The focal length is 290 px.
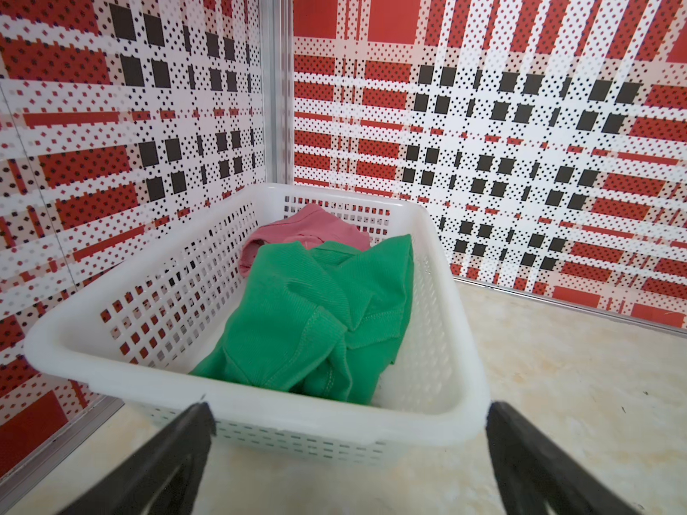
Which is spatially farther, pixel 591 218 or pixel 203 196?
pixel 591 218

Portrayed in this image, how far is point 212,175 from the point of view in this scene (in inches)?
15.33

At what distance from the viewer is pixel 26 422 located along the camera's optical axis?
232 mm

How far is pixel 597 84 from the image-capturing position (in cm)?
36.2

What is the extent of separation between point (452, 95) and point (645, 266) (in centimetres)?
38.3

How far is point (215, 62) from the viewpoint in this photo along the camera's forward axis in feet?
1.16

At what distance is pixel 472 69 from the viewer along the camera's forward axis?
1.294ft

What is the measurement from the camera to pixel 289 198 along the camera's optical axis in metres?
0.46

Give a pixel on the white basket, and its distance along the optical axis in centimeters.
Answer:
(452,286), 25.0 centimeters

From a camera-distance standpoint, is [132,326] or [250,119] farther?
[250,119]

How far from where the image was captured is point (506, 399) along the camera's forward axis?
0.921 ft

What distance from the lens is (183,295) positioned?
0.29 meters

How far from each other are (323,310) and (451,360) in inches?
3.55

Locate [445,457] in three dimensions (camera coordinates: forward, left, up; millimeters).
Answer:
(231, -81, -149)

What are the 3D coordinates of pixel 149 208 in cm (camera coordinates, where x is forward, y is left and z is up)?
(31.1, 20.6, 4.9)

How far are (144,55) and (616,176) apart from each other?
589 millimetres

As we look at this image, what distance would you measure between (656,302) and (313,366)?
22.61 inches

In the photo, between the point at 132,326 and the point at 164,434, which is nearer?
the point at 164,434
